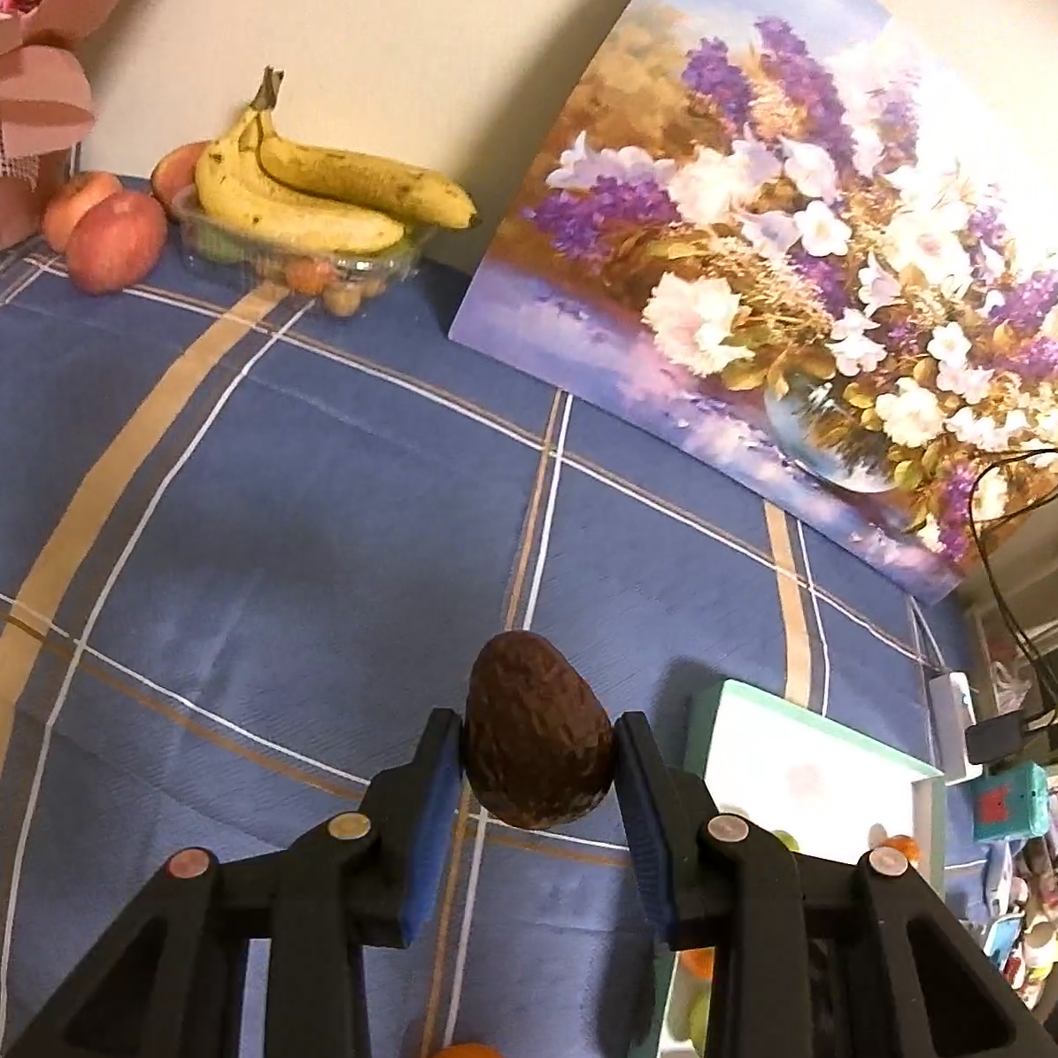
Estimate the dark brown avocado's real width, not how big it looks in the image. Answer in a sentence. The real width of the dark brown avocado is roughly 3.0 centimetres.
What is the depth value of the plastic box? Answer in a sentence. The plastic box sits 28.6 centimetres from the camera.
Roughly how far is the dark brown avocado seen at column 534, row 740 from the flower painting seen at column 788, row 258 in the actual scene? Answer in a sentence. Going straight from the dark brown avocado to the flower painting covers 35.0 centimetres.
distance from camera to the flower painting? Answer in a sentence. From the look of it, the flower painting is 28.5 centimetres from the camera.
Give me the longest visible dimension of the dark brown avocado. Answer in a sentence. The longest side of the dark brown avocado is approximately 4.3 centimetres.
